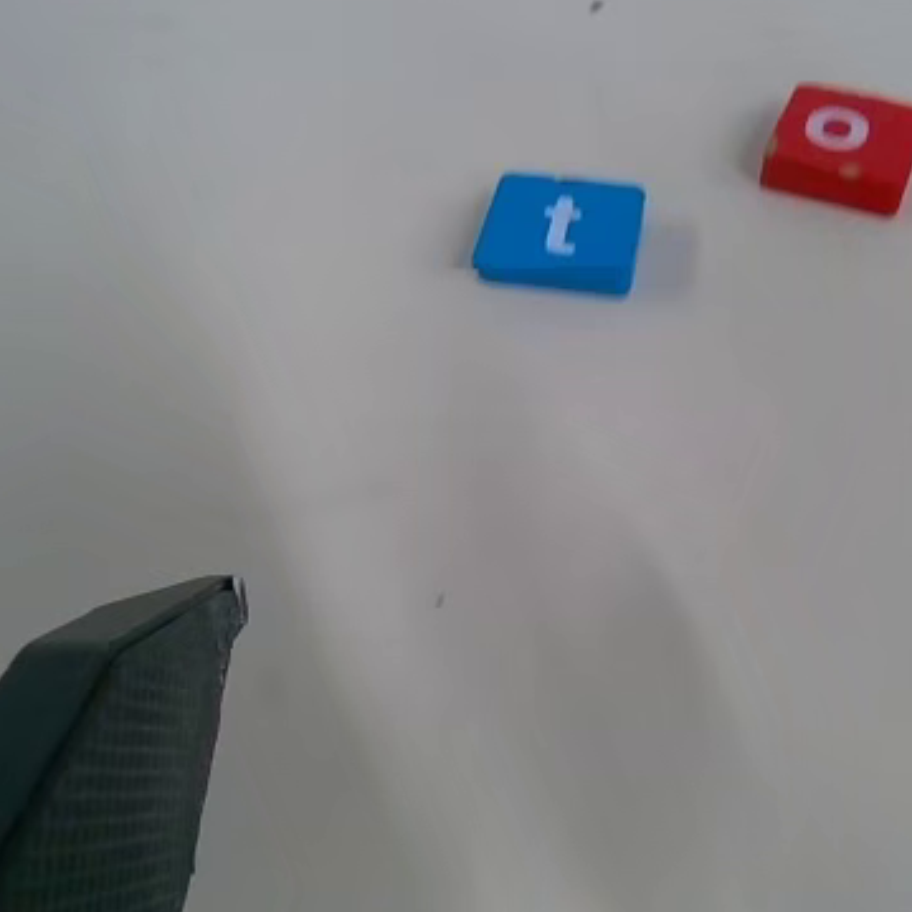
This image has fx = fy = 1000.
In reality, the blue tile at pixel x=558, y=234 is 3.2 cm wide.
